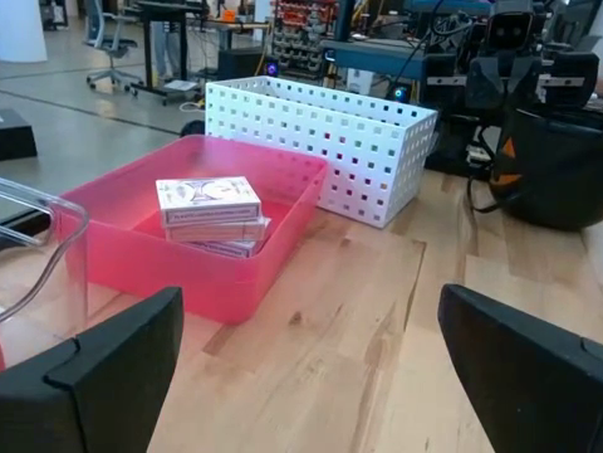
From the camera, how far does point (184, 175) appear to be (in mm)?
523

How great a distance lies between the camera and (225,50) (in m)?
4.440

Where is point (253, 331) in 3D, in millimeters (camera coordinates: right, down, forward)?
(-38, 81, 314)

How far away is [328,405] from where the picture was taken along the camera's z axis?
0.263m

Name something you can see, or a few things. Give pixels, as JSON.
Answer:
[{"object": "clear bin", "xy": [37, 233]}]

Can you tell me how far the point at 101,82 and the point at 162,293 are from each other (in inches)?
226.65

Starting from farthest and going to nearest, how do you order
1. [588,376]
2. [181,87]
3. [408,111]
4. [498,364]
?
[181,87] → [408,111] → [498,364] → [588,376]

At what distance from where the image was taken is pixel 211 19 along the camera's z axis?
4.629 m

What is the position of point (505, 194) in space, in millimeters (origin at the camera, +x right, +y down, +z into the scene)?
(277, -44, 569)

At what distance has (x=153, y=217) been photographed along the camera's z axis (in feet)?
1.475

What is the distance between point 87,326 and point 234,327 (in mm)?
110

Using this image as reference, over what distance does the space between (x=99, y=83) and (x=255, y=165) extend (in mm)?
5332

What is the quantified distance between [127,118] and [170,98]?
36.89 inches

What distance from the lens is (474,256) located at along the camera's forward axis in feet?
1.527

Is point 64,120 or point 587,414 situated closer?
point 587,414

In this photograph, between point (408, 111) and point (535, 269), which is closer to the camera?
point (535, 269)

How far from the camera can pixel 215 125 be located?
0.562 m

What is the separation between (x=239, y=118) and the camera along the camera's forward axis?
1.761 ft
